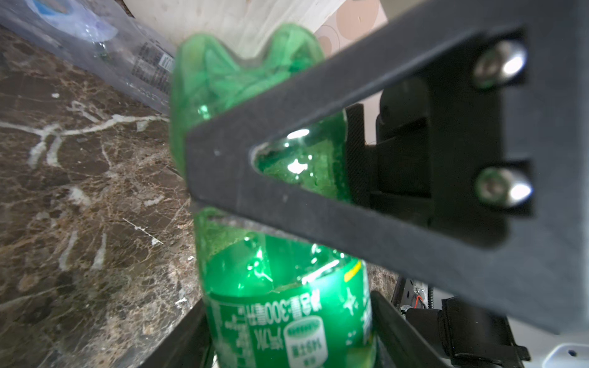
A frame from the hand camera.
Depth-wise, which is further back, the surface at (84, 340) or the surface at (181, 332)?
the surface at (84, 340)
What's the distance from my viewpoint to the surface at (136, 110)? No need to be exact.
192 millimetres
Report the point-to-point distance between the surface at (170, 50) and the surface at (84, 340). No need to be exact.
207 millimetres
